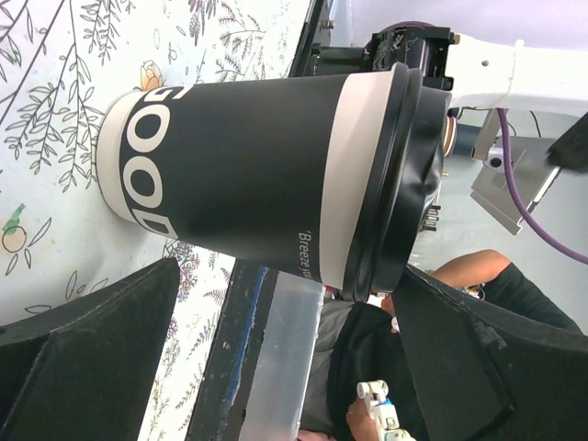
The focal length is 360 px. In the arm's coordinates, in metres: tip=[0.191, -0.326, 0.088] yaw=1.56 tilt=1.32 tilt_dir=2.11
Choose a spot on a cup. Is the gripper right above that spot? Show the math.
Cup: at (249, 175)
Going straight down, the gripper lands at: (132, 246)
Offset right in the picture ≈ -0.023 m (measured parallel to the ground, though from here the point appears right of the landing spot)
Offset up in the picture ≈ 0.044 m
Picture right, in the arm's axes = (cos(yaw), sin(yaw)) = (cos(1.56), sin(1.56)) = (0.011, 1.000)
Picture up, in the arm's axes = (-sin(yaw), cos(yaw)) = (-1.000, 0.011)
Move = offset right × picture right + offset up × picture up = -0.023 × (0.011, 1.000) + 0.044 × (-1.000, 0.011) = (-0.044, -0.023) m
Goal = tip + move = (0.191, -0.326) + (-0.044, -0.023) = (0.147, -0.349) m
Distance to move = √((-0.044)² + (-0.023)²) = 0.050 m
Lined up (within 0.02 m)? 0.050 ≥ 0.02, so no
